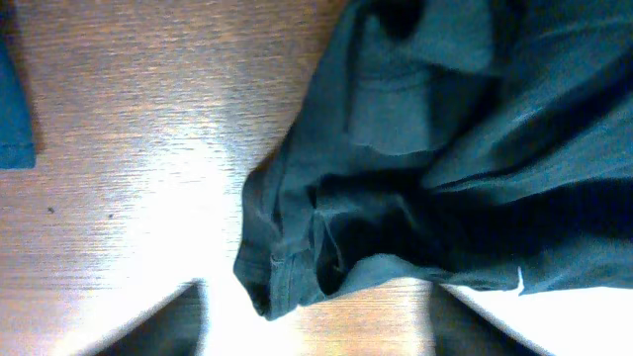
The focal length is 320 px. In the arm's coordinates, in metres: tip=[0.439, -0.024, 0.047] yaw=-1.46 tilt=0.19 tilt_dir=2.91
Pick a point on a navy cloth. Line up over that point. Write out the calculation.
Navy cloth: at (16, 136)
Spot straight below the gripper: (320, 215)
Error right in the image ~ -0.118 m
Error up in the image ~ 0.023 m
Image right, in the arm's axes = (cos(yaw), sin(yaw)) = (cos(-1.46), sin(-1.46)) = (0.111, -0.994)
Image up, in the arm's axes = (-sin(yaw), cos(yaw)) = (0.994, 0.111)
Move = error right * image right + error up * image up = -0.118 * (0.111, -0.994) + 0.023 * (0.994, 0.111) = (0.010, 0.120) m
Target = tip + move = (0.439, -0.024) + (0.010, 0.120) = (0.449, 0.096) m
Length of the move = sqrt(0.010**2 + 0.120**2) = 0.120 m
Lined up before the move (within 0.02 m)? 0.120 >= 0.02, so no
